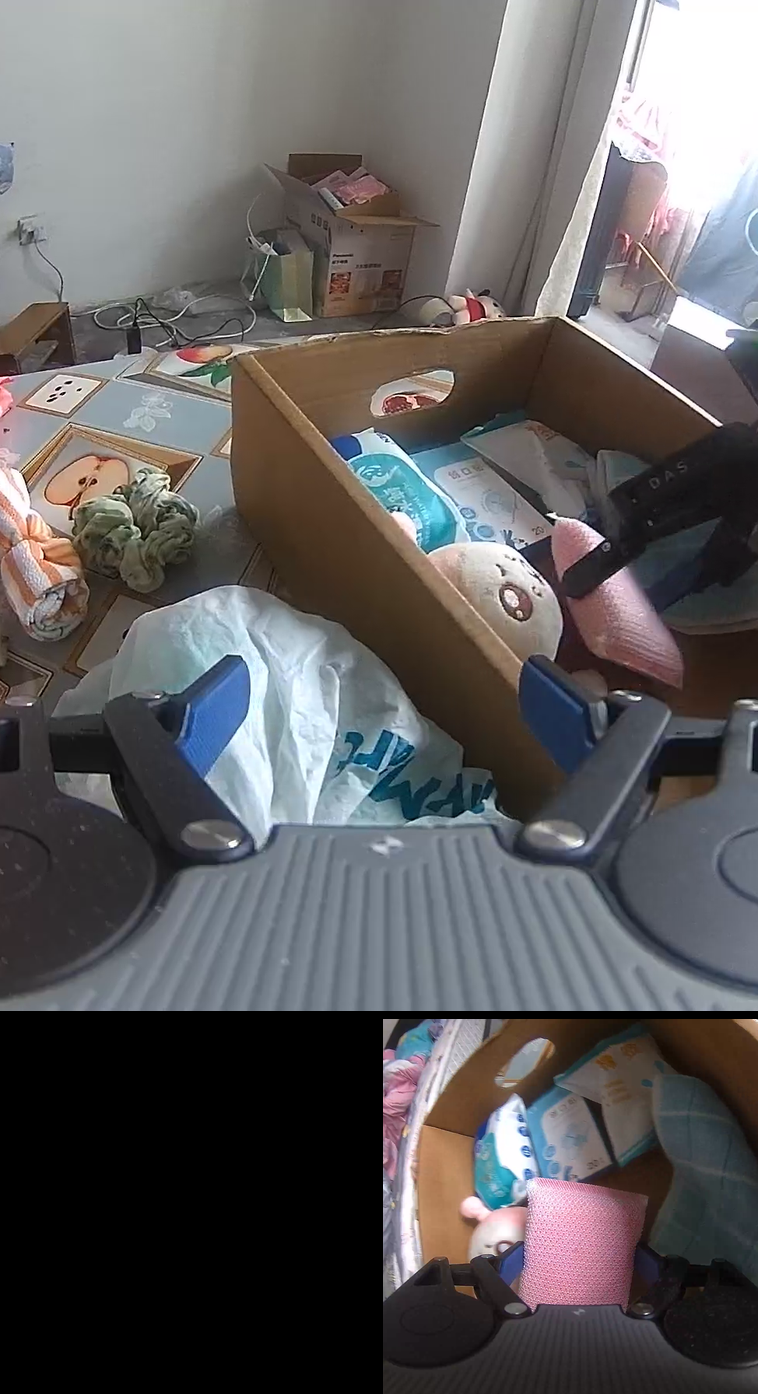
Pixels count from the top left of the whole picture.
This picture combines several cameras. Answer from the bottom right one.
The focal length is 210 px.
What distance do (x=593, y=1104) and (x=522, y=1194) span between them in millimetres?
109

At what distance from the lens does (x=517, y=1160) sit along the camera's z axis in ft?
0.679

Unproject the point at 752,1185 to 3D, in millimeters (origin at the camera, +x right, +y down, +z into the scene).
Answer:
(86, -9, 75)

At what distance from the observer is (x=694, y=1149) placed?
10.7 centimetres

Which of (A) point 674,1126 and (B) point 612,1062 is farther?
(B) point 612,1062

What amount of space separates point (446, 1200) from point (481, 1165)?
0.059m

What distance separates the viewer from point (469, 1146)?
0.270m

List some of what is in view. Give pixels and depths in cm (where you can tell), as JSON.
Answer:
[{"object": "pink mesh sponge", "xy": [582, 1243]}, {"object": "blue cloth", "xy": [714, 1158], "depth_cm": 9.5}]

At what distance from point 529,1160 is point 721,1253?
0.616 feet

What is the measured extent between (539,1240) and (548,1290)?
31 mm

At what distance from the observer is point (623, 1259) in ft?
0.401

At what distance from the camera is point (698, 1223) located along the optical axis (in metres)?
0.130

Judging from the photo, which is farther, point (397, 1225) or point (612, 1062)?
point (397, 1225)

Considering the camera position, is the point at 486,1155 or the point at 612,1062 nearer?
the point at 612,1062

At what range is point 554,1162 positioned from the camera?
0.670ft

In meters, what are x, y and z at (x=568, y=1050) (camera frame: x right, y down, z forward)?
(-0.003, -0.163, 0.184)

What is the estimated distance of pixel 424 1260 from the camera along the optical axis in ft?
0.580

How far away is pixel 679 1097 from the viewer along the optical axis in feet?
0.354
